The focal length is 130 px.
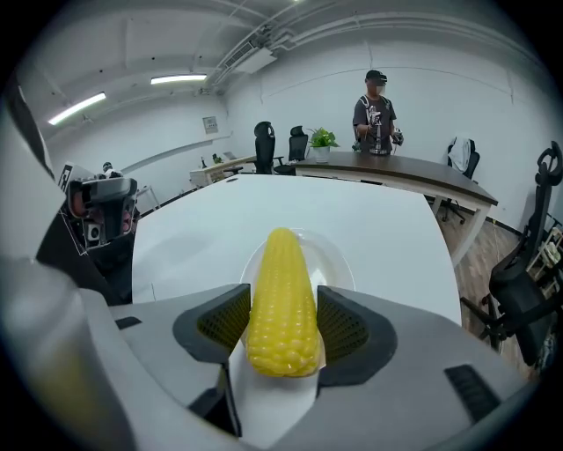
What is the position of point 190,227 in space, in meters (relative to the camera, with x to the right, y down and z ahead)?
(-0.248, 0.017, 0.314)

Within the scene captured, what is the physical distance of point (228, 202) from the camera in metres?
0.422

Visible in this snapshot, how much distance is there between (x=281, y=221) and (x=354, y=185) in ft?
0.948

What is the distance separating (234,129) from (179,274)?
5314 millimetres

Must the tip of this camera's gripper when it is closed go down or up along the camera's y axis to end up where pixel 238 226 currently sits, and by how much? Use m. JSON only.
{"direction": "up", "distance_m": 0.041}

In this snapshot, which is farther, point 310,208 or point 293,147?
point 293,147

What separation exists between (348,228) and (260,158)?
1.372m

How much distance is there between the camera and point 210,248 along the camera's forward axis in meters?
0.233

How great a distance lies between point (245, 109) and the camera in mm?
3277

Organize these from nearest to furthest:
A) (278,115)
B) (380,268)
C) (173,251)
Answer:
(380,268)
(173,251)
(278,115)

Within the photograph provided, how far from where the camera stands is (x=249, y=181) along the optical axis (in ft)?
1.958

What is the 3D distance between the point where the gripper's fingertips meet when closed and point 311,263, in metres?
0.077

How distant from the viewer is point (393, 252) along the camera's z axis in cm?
16.4

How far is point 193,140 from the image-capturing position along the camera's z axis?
11.254 ft

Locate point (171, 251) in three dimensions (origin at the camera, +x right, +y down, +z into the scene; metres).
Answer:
(-0.244, 0.065, 0.235)

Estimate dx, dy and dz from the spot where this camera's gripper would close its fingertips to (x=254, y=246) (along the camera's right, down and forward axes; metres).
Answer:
(-0.043, -0.010, 0.121)

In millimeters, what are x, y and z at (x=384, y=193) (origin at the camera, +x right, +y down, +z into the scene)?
(294, -81, 326)

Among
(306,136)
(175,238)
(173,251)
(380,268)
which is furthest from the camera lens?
(306,136)

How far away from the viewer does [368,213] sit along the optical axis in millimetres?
259

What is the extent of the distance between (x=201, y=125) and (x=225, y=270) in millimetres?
5269

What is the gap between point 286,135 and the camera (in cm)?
295.7

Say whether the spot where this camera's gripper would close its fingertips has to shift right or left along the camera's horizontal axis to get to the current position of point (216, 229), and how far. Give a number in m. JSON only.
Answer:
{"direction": "left", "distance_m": 0.147}

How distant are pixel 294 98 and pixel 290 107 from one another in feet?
0.775

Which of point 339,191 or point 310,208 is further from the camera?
point 339,191

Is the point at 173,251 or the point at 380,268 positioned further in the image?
the point at 173,251

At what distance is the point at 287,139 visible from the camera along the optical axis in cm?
300.0

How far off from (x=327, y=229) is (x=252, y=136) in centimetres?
448.3
